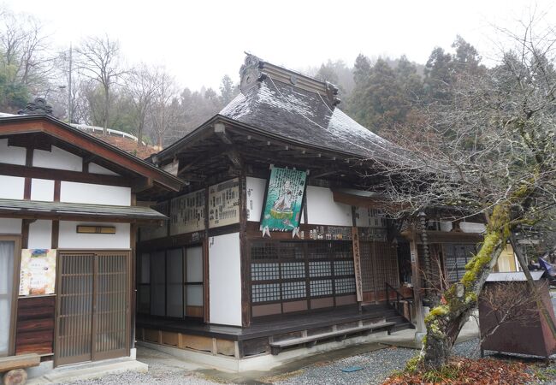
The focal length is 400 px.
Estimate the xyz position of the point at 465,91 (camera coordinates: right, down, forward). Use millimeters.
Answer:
(4011, -2166, 8609)

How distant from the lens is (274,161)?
31.3 ft

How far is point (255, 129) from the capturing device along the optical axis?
317 inches

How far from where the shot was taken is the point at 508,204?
680 cm

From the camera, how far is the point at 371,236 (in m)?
11.9

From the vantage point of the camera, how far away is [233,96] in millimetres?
49688

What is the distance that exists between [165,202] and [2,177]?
523 cm

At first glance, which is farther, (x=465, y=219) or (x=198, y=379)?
(x=465, y=219)

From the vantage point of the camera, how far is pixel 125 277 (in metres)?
8.21

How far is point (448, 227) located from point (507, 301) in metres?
7.01

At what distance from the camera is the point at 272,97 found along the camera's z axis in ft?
43.0

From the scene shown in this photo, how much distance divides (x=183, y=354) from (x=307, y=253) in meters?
3.93

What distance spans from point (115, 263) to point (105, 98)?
28.7m

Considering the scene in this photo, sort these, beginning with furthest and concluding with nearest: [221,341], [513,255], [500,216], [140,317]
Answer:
[513,255], [140,317], [221,341], [500,216]

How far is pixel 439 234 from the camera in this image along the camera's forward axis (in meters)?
12.0

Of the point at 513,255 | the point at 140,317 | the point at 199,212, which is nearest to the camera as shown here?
the point at 199,212

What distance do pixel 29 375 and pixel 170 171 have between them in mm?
4850

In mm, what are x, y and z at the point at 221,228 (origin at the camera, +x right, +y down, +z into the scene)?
(-1338, 848, 9625)

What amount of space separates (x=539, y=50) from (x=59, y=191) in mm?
9661

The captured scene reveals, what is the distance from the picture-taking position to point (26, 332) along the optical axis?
698 cm

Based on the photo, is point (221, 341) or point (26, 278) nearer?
point (26, 278)

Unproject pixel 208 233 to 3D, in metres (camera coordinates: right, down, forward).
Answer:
(-1.74, 1.04, 10.06)

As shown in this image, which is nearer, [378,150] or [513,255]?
[378,150]
